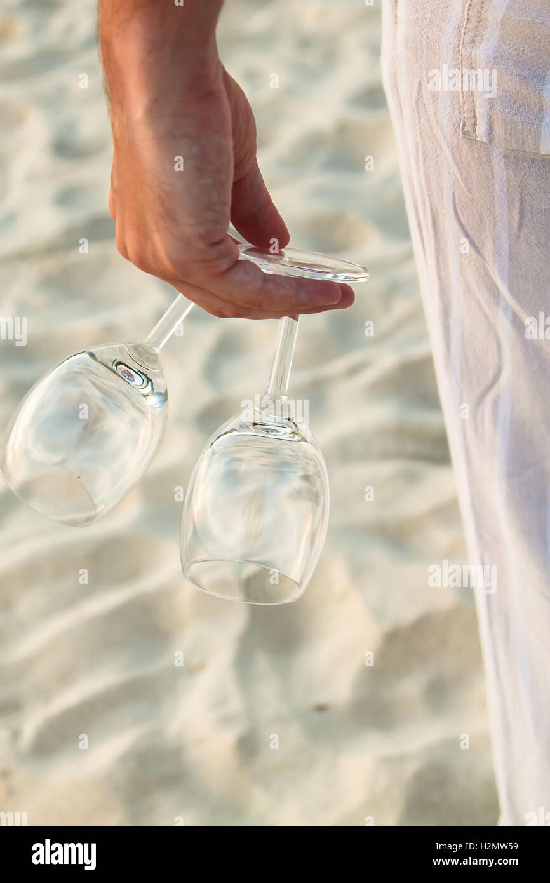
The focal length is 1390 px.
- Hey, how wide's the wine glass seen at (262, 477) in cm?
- 7.1 centimetres
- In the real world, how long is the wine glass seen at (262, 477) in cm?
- 19.0 centimetres
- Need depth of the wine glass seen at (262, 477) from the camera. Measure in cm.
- 73.9 centimetres
